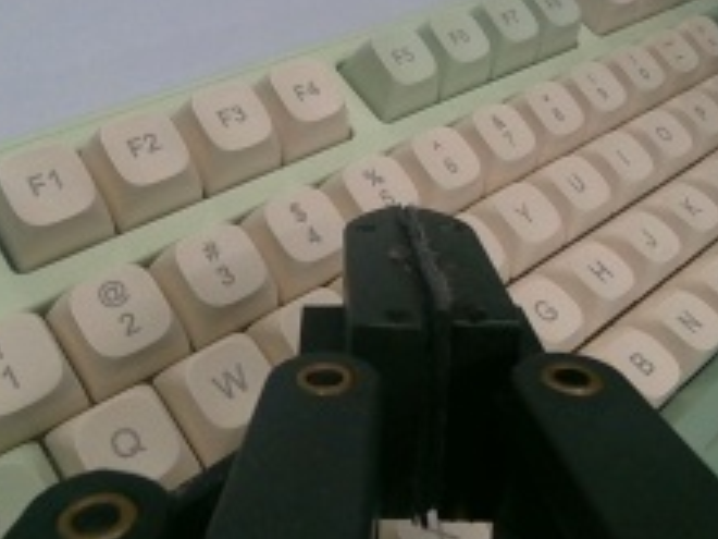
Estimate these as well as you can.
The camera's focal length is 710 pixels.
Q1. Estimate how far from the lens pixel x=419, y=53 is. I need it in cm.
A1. about 16.5 centimeters

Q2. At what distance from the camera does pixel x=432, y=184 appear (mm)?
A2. about 148 millimeters

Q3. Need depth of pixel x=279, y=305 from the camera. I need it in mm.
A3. about 129 millimeters

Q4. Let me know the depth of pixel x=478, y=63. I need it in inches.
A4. about 6.8 inches

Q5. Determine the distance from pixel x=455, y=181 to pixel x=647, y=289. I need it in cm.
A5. about 4.9 centimeters

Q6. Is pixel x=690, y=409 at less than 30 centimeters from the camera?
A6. yep

